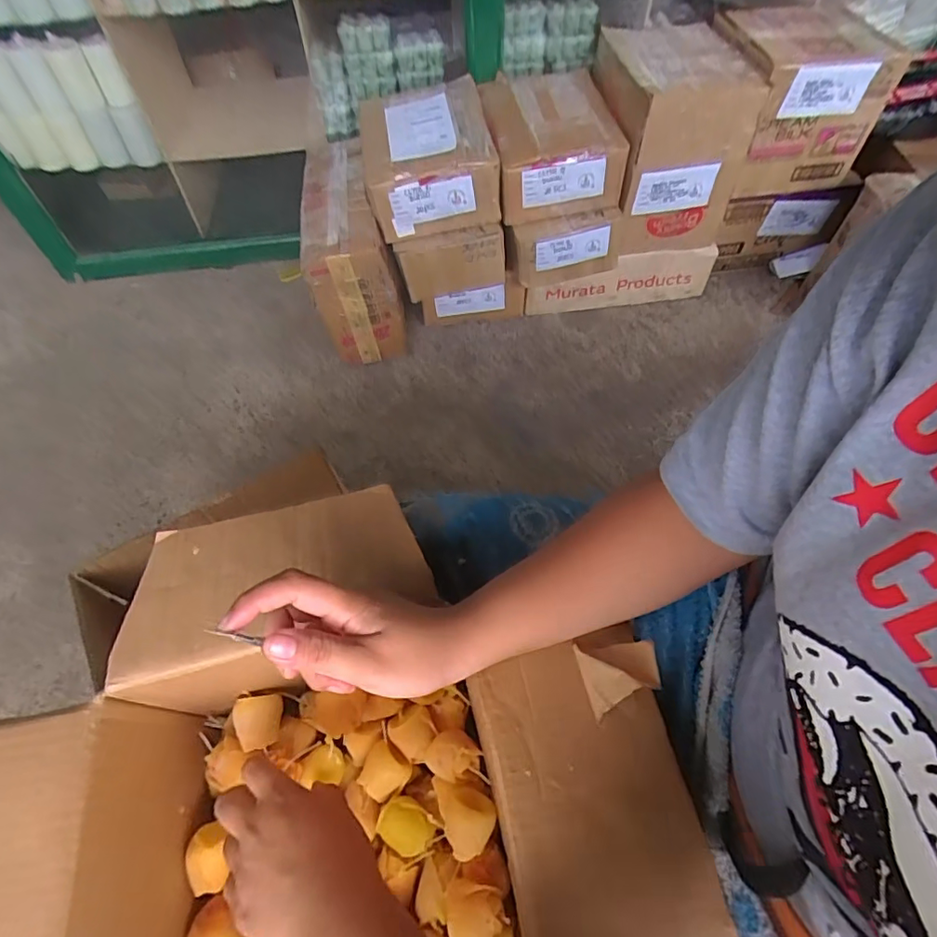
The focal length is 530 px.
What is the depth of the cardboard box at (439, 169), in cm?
115.6
